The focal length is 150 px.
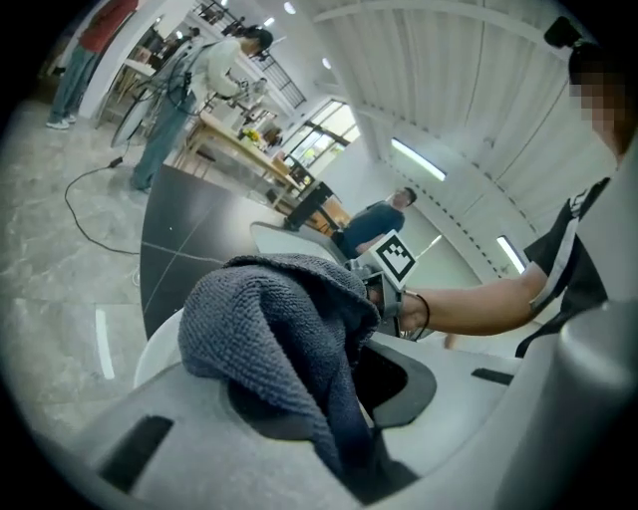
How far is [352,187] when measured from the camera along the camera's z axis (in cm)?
444.4

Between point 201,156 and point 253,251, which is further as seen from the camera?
point 201,156

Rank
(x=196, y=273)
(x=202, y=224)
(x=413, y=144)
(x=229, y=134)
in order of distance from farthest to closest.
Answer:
(x=413, y=144) → (x=229, y=134) → (x=202, y=224) → (x=196, y=273)

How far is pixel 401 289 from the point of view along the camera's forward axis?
193 millimetres

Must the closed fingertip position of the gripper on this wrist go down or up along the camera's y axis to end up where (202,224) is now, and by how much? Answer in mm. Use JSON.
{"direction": "up", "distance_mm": 102}

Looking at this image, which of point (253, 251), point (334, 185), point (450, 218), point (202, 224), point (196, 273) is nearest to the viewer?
point (196, 273)

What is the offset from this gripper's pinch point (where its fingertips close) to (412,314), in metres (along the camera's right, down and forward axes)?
(0.131, 0.039, 0.099)

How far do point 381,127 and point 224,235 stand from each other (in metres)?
3.922

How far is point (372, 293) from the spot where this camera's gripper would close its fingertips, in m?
0.103

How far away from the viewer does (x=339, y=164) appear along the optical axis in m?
4.602

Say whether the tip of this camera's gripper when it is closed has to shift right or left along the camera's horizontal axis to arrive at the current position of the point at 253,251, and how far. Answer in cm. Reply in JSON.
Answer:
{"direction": "left", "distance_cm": 13.6}

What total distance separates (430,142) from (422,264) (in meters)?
3.051

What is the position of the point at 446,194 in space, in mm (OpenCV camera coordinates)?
(2794, -1396, 2751)

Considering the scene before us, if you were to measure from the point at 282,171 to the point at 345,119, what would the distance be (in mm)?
5359

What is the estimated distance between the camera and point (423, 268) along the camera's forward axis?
380.6 cm

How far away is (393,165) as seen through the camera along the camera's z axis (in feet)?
12.465

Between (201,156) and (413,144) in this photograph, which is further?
(413,144)

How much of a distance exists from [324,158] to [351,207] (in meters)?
2.440

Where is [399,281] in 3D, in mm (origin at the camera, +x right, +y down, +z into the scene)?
(105, 36, 196)

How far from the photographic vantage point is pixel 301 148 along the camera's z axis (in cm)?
543.0

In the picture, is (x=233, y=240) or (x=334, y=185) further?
(x=334, y=185)

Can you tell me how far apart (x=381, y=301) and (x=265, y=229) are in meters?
0.307

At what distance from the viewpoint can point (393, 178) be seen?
3962 mm

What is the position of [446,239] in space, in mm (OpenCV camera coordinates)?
(3415, -452, 3526)

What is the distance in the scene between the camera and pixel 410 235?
3910 mm

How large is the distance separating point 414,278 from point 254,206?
4.545 metres

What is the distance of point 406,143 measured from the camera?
2500 mm
